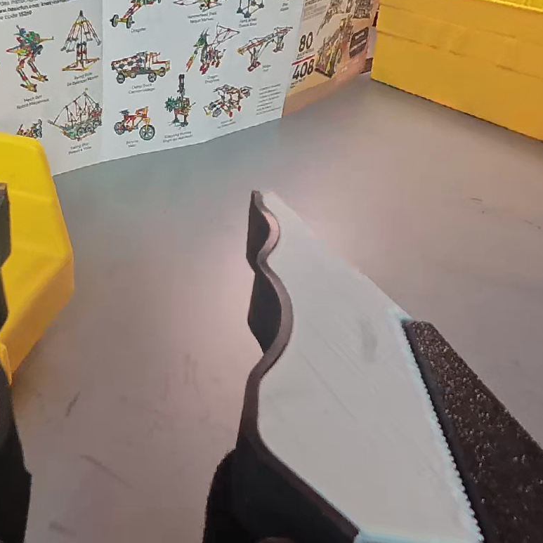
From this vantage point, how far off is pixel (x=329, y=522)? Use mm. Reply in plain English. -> 69 mm or so.
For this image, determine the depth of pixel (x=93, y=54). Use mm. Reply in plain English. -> It's roughly 368 mm from the lens.
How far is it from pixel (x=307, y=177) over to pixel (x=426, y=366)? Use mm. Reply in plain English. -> They're about 367 mm apart.
